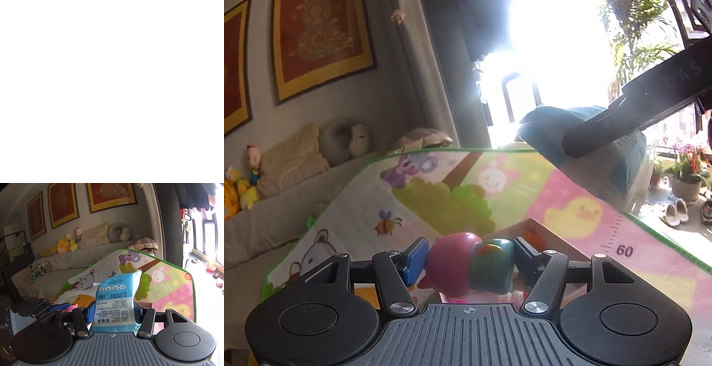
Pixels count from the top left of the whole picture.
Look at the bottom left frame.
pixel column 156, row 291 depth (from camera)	0.487m
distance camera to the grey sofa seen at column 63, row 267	1.614m
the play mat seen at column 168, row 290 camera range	0.451m
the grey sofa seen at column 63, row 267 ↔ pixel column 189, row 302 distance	1.750m
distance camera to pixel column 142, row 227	1.258m
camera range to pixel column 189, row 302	0.344m
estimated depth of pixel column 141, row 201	1.104m
